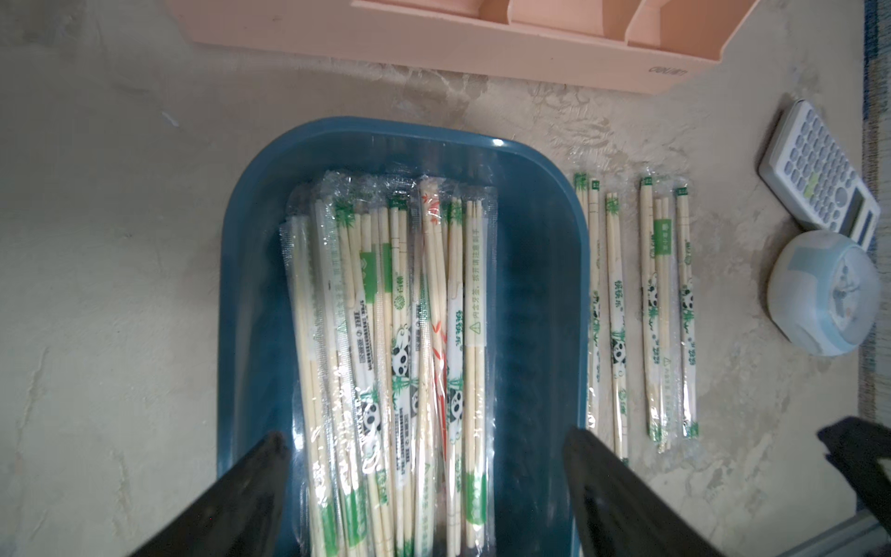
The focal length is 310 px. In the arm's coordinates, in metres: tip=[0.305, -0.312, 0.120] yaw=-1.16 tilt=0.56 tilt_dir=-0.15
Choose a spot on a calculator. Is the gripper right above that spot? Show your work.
Calculator: pixel (793, 161)
Spot straight below the gripper: (387, 368)
Gap right in the image ≈ 0.361 m
Gap up in the image ≈ 0.140 m
Image right, in the arm's axes = (cos(yaw), sin(yaw)) = (cos(-1.16), sin(-1.16)) = (0.399, -0.917)
Image up, in the arm's axes = (-sin(yaw), cos(yaw)) = (0.917, 0.399)
Move = gap right × image right + gap up × image up = 0.361 × (0.399, -0.917) + 0.140 × (0.917, 0.399) = (0.272, -0.275) m
New position = tip + move = (0.305, -0.312) + (0.272, -0.275) = (0.577, -0.587) m
Distance to move = √(0.272² + (-0.275)²) = 0.387 m
Lined up (within 0.02 m)? 0.387 ≥ 0.02, so no
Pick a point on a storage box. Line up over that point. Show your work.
Storage box: pixel (595, 51)
Spot straight below the gripper: (387, 368)
Gap right in the image ≈ 0.118 m
Gap up in the image ≈ 0.170 m
Image right, in the arm's axes = (cos(yaw), sin(yaw)) = (cos(-1.16), sin(-1.16)) = (0.399, -0.917)
Image up, in the arm's axes = (-sin(yaw), cos(yaw)) = (0.917, 0.399)
Move = gap right × image right + gap up × image up = 0.118 × (0.399, -0.917) + 0.170 × (0.917, 0.399) = (0.203, -0.040) m
New position = tip + move = (0.305, -0.312) + (0.203, -0.040) = (0.508, -0.352) m
Distance to move = √(0.203² + (-0.040)²) = 0.207 m
Lined up already (within 0.02 m)? 0.207 ≥ 0.02, so no
